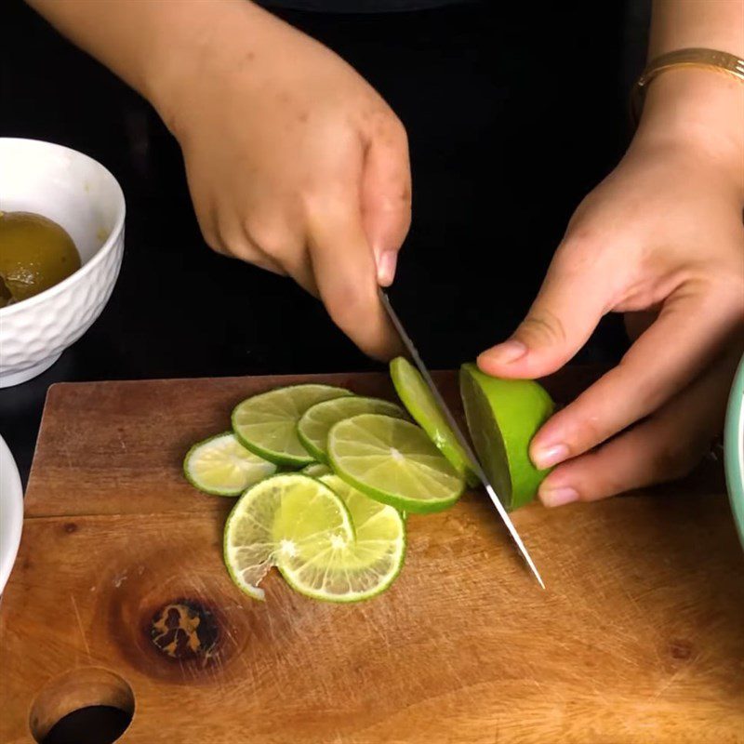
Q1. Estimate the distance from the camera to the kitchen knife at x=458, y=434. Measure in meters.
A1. approximately 0.561 metres

